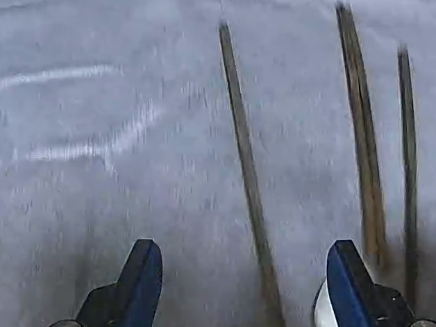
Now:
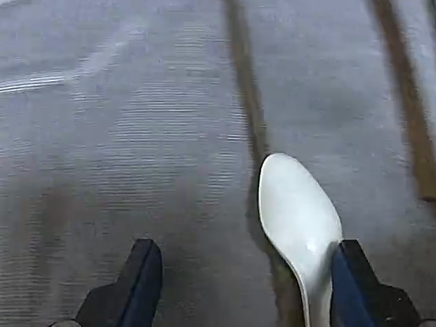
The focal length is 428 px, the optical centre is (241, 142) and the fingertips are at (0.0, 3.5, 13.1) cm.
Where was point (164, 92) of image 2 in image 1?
[175, 168]
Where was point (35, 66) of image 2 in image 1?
[69, 139]
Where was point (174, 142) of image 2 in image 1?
[181, 210]
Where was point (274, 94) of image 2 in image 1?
[262, 173]
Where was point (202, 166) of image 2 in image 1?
[203, 230]
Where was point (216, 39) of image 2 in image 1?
[220, 125]
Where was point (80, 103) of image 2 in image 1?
[104, 174]
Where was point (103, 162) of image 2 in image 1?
[123, 222]
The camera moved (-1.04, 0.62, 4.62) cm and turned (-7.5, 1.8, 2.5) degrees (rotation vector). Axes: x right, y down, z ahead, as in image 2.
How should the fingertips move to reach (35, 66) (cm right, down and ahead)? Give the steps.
In image 1: (69, 139)
Lens distortion: too large to triangulate
Depth by eye ≈ 16.1 cm
Right of the camera ≈ -8.5 cm
Down from the camera ≈ -3.2 cm
From the fingertips = (right, down, depth) - fingertips = (-8.5, -3.2, 16.1) - (0.0, 3.5, 13.1) = (-8.5, -6.7, 3.0) cm
Between the fingers? no
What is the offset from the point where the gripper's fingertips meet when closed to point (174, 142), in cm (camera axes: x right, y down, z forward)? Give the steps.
In image 1: (181, 210)
Lens distortion: small
Without the rotation = (181, 210) rotated by (7.5, -1.8, -2.5) degrees = (170, 156)
Parallax in y = 156 - 142 = 14 px
Pixels from centre = 156 - 142 = 14 px
Depth = (focal length · move down - pixels from centre · move ahead) / parallax = (428 · 0.62 - 14 · 4.62) / 14 = (265.36 - 64.68) / 14 = 200.68 / 14 = 14.3 cm
Right of the camera = (x - centre x) · depth / focal length = (174 - 241) · 14.3 / 428 = -2.2 cm
Down from the camera = (y - centre y) · depth / focal length = (142 - 142) · 14.3 / 428 = 0.0 cm
From the fingertips = (right, down, depth) - fingertips = (-2.2, 0.0, 14.3) - (0.0, 3.5, 13.1) = (-2.2, -3.5, 1.2) cm
Between the fingers? no
